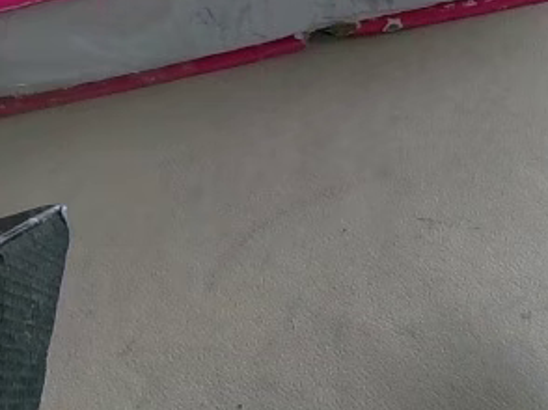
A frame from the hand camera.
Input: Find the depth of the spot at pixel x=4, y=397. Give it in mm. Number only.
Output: 80
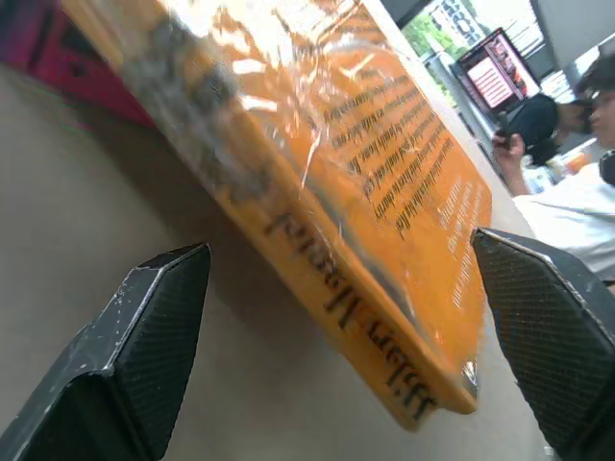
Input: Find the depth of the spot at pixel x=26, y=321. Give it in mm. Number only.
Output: 77
